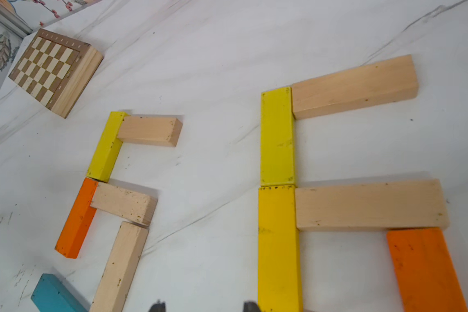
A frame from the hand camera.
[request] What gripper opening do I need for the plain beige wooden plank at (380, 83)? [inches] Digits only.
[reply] 1.3
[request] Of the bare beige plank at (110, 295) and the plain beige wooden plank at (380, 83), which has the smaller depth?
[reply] plain beige wooden plank
